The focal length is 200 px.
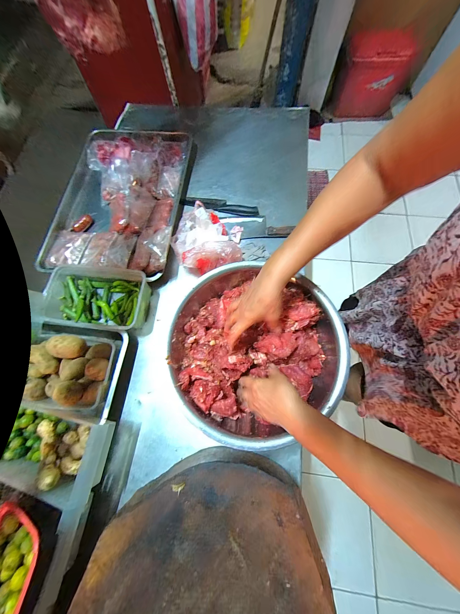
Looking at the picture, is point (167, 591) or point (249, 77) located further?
point (249, 77)

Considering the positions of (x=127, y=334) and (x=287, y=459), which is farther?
(x=127, y=334)

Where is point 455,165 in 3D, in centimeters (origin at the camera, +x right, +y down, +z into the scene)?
(23.7, -14.9, 21.5)

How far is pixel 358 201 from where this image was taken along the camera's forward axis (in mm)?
281

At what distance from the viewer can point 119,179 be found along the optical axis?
2.190 feet

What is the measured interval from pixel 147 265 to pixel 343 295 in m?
1.275

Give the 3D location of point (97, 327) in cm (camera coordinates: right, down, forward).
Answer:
(-32.9, 5.0, 50.8)

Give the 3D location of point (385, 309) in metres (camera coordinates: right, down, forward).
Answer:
(0.309, 0.004, 0.408)

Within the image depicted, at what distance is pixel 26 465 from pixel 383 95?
2773 mm

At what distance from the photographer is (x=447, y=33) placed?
1381 mm

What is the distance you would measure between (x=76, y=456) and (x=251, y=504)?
0.359 metres

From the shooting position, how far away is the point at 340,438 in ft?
0.882

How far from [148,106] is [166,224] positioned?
0.658 metres

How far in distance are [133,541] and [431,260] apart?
24.29 inches

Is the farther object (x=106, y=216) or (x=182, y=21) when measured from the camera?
(x=182, y=21)

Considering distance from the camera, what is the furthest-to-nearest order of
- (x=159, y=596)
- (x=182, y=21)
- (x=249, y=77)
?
(x=249, y=77), (x=182, y=21), (x=159, y=596)

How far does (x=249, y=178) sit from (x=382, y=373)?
2.302 feet

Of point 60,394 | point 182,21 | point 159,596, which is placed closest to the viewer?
point 159,596

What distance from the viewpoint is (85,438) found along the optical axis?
0.410 meters

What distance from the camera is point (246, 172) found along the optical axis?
2.366 feet

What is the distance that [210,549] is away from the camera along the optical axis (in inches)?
13.57

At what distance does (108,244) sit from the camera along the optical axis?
61.9cm

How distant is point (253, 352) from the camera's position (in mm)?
485
